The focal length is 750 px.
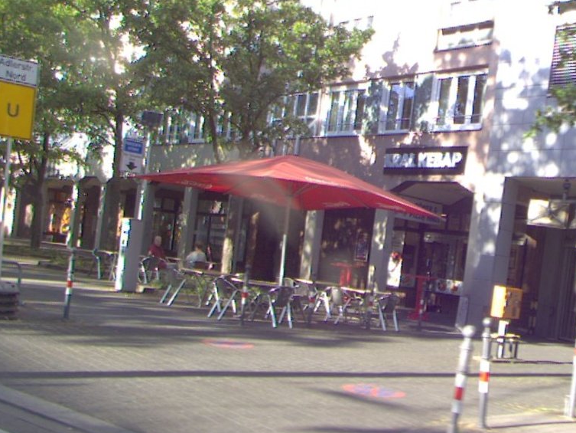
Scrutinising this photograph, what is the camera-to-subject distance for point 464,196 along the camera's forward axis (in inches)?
854

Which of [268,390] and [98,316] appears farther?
[98,316]

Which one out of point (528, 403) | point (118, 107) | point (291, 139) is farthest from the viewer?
point (291, 139)

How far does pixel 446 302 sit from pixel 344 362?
12256 millimetres

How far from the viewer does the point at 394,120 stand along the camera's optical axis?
21911 mm

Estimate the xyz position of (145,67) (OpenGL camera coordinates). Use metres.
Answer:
(-3.61, 3.74, -21.39)

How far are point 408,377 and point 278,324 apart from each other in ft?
16.5

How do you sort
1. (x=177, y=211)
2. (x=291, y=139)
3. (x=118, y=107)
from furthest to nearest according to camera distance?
(x=177, y=211) > (x=291, y=139) > (x=118, y=107)

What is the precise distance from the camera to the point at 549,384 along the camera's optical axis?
10544 millimetres

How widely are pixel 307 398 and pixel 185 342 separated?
353 centimetres

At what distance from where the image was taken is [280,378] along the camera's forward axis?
898 cm

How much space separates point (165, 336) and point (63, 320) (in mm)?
1578

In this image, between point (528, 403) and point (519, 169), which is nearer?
point (528, 403)

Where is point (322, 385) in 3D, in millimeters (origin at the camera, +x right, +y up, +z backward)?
(407, -1907, -8835)

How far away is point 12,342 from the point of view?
387 inches

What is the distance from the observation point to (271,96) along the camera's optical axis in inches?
746

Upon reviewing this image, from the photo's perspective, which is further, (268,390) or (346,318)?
(346,318)

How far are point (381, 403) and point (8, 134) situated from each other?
6691 millimetres

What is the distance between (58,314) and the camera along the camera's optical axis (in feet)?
41.2

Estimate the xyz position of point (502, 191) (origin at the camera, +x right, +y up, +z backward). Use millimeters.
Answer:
(5044, 581, -17352)

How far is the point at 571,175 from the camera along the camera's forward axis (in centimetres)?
1587

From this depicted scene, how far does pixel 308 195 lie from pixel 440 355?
7.05 meters

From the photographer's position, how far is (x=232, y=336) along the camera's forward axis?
12.2 metres
